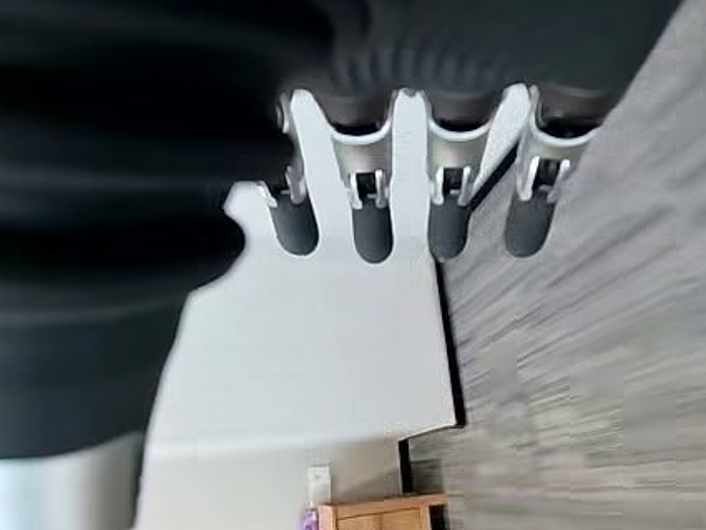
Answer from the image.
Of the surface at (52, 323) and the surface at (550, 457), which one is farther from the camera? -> surface at (550, 457)
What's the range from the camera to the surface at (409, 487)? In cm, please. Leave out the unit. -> 184.7
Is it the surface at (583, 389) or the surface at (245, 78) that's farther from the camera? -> surface at (583, 389)
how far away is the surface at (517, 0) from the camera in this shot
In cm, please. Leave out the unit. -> 7.8
